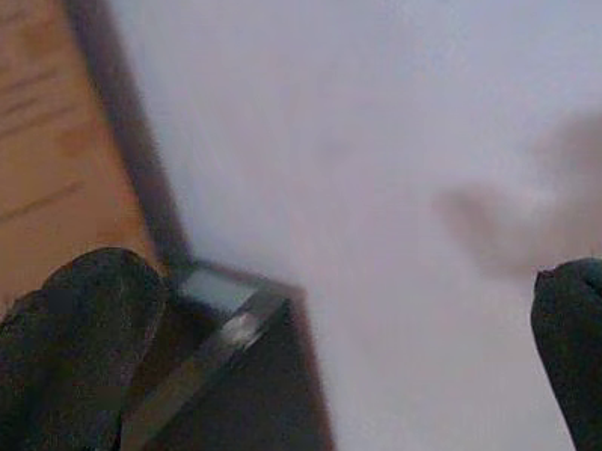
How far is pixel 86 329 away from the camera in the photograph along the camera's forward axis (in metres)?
0.075

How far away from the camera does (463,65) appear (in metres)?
0.358

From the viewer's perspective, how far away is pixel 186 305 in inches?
21.83

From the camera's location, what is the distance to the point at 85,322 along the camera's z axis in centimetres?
7.6

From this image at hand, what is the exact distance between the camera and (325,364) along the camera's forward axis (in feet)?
1.973

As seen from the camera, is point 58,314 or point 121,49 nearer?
point 58,314

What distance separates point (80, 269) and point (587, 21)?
0.299 meters

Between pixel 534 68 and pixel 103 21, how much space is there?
1.114 feet

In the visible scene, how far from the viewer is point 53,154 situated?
0.459 metres

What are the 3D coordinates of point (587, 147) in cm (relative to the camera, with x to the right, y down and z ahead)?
(15.8, -4.3, 34.1)

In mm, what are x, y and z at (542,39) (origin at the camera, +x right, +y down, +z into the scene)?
(126, -97, 324)

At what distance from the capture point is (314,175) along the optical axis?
0.473 meters

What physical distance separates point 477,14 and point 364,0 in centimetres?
7.1

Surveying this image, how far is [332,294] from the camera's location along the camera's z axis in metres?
0.538

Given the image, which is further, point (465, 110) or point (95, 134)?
point (95, 134)

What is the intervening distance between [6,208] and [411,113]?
29.8 centimetres

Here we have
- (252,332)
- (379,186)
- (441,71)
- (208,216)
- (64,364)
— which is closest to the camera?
(64,364)

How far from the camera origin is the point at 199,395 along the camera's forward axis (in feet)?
1.493

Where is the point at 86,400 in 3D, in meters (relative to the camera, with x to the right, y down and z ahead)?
(-0.026, 0.021, 0.073)

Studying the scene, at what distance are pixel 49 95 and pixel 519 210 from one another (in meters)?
0.335

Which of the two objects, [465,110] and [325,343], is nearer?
[465,110]

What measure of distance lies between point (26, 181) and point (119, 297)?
409 millimetres

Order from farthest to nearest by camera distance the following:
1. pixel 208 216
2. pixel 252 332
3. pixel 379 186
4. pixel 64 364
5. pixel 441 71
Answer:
pixel 208 216
pixel 252 332
pixel 379 186
pixel 441 71
pixel 64 364
